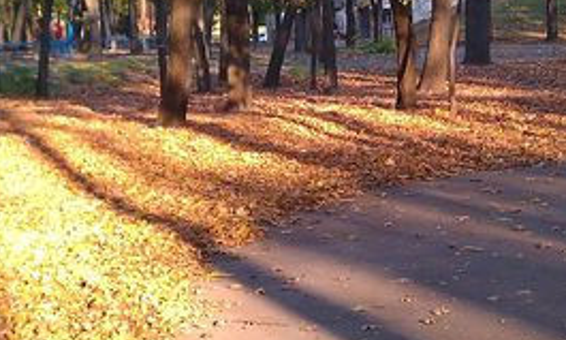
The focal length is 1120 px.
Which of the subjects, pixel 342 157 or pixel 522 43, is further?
pixel 522 43

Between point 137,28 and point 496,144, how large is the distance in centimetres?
4238

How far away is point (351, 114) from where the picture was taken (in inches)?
790

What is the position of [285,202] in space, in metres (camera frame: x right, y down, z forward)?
(0.03, 0.35, 12.48)

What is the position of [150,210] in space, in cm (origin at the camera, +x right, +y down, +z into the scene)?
(-135, 42, 1173)

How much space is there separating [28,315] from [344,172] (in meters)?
7.19

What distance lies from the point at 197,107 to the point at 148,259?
40.8ft

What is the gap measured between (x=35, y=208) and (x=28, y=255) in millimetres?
1919

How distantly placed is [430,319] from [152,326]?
6.08 feet

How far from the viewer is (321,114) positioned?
2008cm

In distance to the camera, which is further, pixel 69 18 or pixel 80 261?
pixel 69 18

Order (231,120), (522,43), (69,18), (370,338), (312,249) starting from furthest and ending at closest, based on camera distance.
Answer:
1. (69,18)
2. (522,43)
3. (231,120)
4. (312,249)
5. (370,338)

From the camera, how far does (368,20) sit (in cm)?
7717

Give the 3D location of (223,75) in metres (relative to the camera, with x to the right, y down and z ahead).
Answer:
(-1.36, -2.17, 26.02)

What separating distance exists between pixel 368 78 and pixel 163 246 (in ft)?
73.3

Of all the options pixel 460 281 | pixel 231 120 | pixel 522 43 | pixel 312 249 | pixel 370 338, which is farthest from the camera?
pixel 522 43

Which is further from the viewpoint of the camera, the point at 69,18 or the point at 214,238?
the point at 69,18

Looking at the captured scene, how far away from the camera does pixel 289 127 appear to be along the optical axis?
18078 millimetres

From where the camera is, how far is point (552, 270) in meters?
8.61

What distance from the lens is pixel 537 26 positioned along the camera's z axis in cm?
5280

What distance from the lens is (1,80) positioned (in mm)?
29309

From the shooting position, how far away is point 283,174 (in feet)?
46.2

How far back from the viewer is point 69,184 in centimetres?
1262
